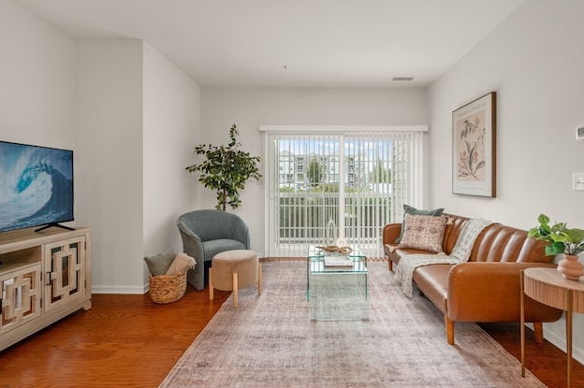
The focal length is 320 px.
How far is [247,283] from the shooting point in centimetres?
339

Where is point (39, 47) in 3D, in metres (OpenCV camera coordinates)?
(-2.47, -1.44, 3.12)

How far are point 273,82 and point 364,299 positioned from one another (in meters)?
3.51

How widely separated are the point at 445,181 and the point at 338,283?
222 centimetres

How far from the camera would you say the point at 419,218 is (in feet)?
13.3

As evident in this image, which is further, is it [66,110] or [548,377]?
[66,110]

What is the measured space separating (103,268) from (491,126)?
4557 mm

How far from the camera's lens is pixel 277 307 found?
3202mm

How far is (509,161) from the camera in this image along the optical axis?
3120mm

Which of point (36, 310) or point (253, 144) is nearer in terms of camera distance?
point (36, 310)

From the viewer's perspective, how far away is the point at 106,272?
12.0 feet

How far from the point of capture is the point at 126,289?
3.63 meters

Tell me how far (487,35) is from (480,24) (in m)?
0.30

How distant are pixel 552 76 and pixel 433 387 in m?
2.49

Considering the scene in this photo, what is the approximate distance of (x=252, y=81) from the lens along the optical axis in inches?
198

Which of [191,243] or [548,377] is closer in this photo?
[548,377]

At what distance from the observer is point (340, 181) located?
208 inches

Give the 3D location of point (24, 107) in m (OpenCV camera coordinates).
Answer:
(-2.48, -0.80, 2.94)

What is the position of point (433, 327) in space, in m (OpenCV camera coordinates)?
(1.22, 1.15, 2.73)

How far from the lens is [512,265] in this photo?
2360 millimetres

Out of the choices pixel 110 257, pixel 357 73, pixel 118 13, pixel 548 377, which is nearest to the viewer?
pixel 548 377

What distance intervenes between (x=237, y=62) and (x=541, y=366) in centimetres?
432

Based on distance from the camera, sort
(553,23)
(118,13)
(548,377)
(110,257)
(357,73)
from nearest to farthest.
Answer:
(548,377) → (553,23) → (118,13) → (110,257) → (357,73)
